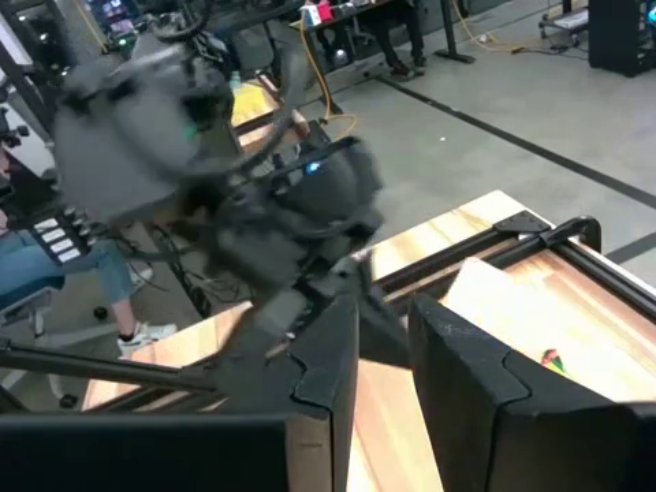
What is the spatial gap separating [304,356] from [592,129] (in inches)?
115.75

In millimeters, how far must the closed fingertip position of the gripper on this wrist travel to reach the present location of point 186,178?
139

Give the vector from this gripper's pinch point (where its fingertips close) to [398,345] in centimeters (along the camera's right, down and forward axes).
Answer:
(2.7, 4.2, 15.8)

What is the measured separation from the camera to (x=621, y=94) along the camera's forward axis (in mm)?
2699

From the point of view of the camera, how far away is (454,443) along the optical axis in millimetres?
78

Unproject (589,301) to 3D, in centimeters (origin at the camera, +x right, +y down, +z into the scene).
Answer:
(32.2, 6.8, 52.9)

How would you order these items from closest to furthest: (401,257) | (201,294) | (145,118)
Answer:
(145,118), (401,257), (201,294)

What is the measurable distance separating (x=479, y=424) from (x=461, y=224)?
701mm

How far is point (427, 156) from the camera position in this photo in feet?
9.391

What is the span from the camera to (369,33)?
14.033 feet

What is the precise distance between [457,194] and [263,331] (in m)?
2.317

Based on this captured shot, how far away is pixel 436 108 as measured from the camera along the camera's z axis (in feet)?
11.394

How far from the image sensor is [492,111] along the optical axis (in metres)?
3.112

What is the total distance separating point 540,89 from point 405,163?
4.059 ft

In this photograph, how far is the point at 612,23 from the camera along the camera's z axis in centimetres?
283.8

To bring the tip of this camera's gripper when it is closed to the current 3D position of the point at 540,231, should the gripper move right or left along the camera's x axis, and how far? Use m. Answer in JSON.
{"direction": "right", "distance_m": 0.290}

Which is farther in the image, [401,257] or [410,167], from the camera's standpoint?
[410,167]

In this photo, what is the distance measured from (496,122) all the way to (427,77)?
1.454 m

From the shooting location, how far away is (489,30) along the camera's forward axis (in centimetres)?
465.6

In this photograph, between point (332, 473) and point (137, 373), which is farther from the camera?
point (137, 373)

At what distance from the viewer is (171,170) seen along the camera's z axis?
203mm

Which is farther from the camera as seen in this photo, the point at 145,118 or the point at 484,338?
the point at 145,118

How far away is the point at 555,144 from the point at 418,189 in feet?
2.689

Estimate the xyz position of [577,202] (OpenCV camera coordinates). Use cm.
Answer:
(115.9, -20.0, 200.3)

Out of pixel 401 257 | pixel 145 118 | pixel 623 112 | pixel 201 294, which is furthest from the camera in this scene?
pixel 623 112

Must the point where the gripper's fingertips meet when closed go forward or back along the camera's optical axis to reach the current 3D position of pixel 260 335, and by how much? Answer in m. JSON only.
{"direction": "forward", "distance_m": 0.099}

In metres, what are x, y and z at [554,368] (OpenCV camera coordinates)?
(0.244, 0.132, 0.467)
